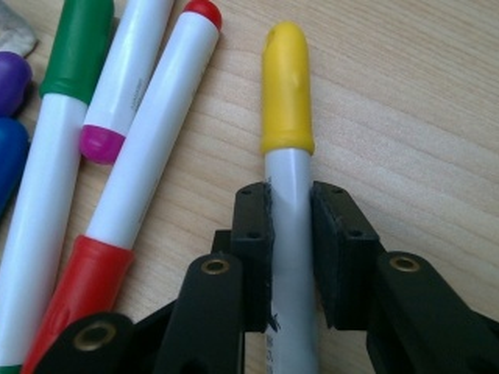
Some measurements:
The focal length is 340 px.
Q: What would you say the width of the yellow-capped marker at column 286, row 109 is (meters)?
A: 0.013 meters
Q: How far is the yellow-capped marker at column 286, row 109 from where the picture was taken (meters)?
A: 0.090 meters
